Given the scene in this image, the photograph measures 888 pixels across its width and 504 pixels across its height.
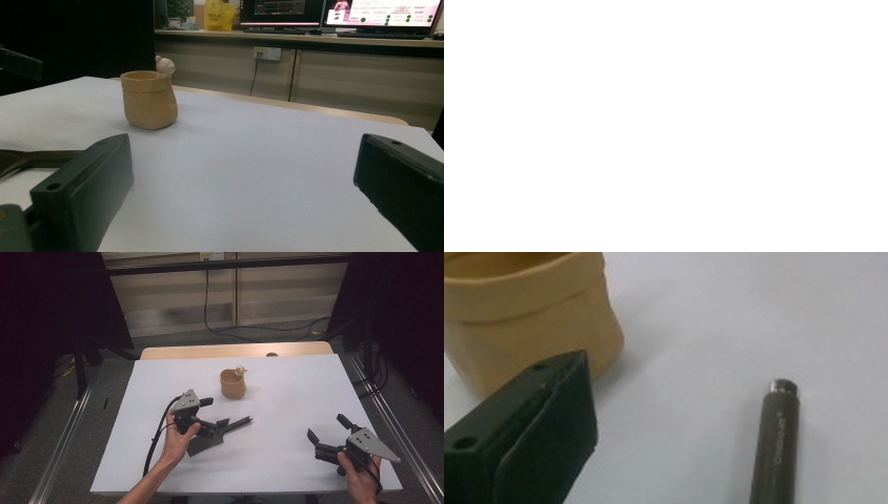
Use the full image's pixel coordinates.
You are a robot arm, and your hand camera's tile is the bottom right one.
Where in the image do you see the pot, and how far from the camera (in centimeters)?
(512,298), 18.0 centimeters

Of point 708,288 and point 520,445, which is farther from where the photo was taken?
point 708,288

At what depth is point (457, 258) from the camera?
0.700 ft

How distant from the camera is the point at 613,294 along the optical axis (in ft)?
0.999

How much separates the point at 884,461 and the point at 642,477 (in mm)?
118

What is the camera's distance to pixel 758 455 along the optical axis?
0.623 feet

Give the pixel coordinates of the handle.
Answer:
(772,480)

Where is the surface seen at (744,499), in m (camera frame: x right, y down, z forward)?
(0.035, 0.053, 0.192)

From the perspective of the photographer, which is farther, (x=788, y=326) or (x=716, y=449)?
(x=788, y=326)

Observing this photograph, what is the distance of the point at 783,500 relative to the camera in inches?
6.84

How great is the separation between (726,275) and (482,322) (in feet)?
0.642

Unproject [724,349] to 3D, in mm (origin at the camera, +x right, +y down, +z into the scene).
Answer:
(37, -17, 263)

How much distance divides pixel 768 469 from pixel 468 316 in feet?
0.443

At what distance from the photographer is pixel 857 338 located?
0.274m

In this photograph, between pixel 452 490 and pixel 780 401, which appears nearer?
pixel 452 490

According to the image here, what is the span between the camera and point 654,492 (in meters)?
0.195

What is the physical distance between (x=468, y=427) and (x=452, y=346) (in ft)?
0.478

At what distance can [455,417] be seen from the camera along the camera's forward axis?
0.225 metres

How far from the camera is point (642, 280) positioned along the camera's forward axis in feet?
1.044
